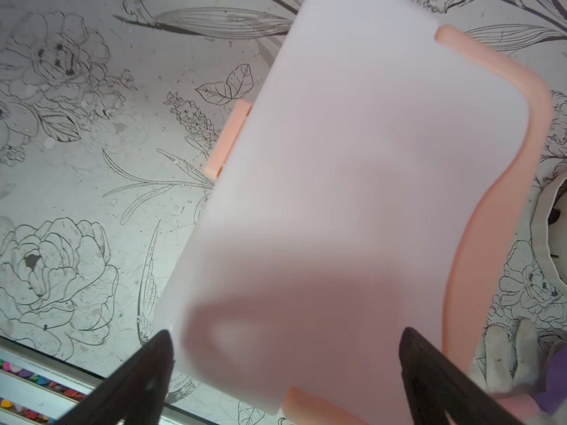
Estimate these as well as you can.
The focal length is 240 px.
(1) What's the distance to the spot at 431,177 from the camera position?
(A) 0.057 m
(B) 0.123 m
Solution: (B)
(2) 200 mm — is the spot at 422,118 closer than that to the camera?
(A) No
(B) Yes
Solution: (B)
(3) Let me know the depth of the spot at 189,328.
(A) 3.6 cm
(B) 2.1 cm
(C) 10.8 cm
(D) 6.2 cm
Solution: (C)
